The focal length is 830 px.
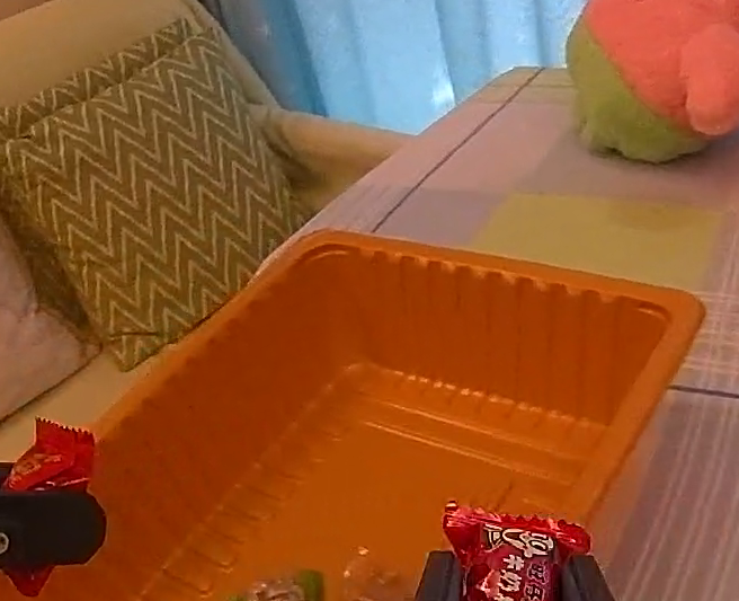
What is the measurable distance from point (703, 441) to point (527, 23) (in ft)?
2.675

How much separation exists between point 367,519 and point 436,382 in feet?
0.298

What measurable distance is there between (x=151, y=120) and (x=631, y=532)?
39.26 inches

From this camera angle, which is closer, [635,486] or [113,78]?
[635,486]

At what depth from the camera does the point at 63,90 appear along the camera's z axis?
3.820 ft

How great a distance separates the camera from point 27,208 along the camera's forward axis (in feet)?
3.659

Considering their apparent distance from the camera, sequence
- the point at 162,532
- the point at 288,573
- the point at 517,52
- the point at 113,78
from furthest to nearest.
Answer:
the point at 113,78
the point at 517,52
the point at 162,532
the point at 288,573

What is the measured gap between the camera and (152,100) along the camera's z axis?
1.164 metres

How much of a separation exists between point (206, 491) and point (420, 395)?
118 millimetres

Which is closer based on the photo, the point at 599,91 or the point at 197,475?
the point at 197,475

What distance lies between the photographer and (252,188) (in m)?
1.225

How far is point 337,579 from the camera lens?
0.340 metres

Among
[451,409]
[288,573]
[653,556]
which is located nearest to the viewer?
[653,556]

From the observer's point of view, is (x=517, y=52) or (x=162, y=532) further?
(x=517, y=52)

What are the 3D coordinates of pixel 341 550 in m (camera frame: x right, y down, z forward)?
(-0.014, 0.107, 0.353)

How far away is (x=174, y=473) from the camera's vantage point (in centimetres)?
37.4

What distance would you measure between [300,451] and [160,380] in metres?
0.081

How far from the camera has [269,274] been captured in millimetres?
427

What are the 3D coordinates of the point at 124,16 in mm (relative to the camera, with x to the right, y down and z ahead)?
(-414, -467, 1300)

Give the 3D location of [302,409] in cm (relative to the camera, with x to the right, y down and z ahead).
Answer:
(-3.5, 5.5, 43.2)

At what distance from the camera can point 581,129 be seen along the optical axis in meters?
0.617

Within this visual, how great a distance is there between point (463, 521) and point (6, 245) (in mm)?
1138

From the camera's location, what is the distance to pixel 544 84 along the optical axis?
0.764m
